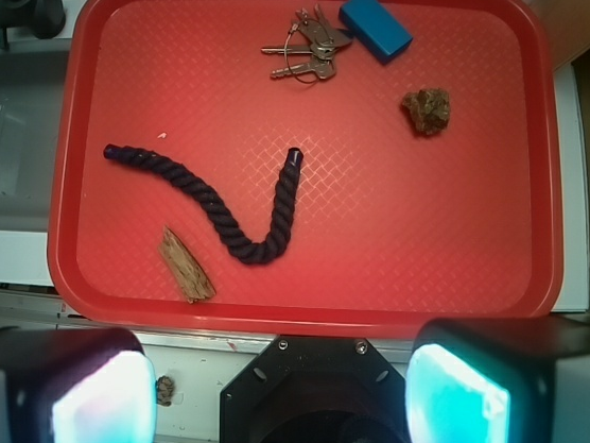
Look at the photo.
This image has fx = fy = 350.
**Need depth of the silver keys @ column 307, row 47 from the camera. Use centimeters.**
30.2

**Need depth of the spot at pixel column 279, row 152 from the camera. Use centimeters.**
29.4

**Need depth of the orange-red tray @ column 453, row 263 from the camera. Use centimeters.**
29.2

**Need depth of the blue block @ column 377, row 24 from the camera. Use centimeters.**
29.7

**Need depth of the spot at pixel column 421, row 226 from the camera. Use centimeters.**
29.4

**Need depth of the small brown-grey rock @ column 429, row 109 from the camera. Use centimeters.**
28.0

